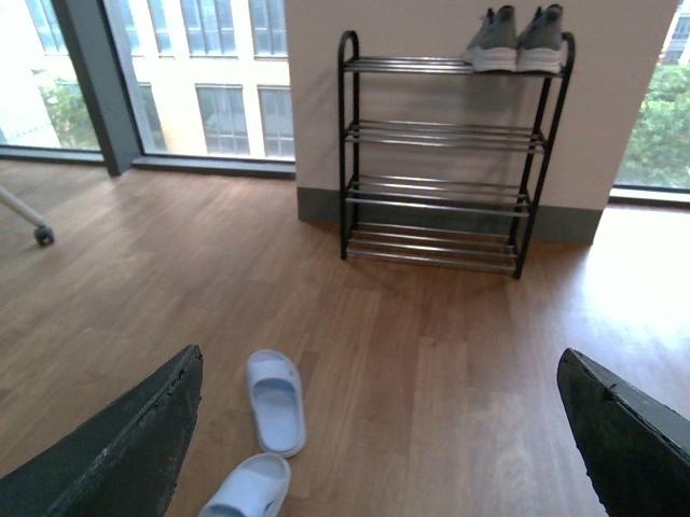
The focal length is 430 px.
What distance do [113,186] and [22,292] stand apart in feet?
1.993

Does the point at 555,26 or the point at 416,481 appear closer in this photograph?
the point at 416,481

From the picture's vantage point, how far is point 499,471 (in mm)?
630

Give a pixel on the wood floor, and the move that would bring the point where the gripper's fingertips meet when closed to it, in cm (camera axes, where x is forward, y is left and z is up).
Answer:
(453, 323), offset (80.1, -21.9, -10.4)

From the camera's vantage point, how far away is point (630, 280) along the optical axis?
3.417ft

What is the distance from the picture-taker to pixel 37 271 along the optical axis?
1062mm

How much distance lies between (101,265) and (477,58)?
1.002 metres

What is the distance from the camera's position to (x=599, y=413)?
8.4cm

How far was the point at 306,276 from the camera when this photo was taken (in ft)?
3.433

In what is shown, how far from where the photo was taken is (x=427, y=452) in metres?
0.656

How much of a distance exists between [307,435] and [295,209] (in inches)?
31.37

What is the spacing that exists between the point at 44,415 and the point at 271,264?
55.3 cm

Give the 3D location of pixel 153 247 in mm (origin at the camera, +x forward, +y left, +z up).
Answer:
(1158, 518, 44)

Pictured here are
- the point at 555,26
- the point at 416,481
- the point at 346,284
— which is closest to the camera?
the point at 416,481

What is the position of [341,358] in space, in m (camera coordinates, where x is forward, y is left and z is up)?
(0.818, 0.008, -0.181)

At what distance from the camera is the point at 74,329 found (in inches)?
35.03

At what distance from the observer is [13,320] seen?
913mm

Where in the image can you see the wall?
(419, 27)

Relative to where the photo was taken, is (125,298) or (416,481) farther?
(125,298)
